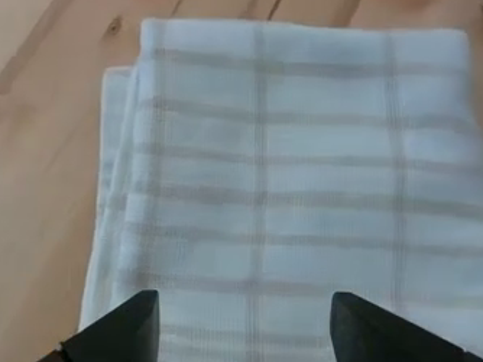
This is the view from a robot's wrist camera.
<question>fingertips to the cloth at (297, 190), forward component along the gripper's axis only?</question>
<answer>10.8 centimetres.</answer>
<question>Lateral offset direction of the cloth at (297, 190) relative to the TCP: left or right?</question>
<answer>Right.</answer>
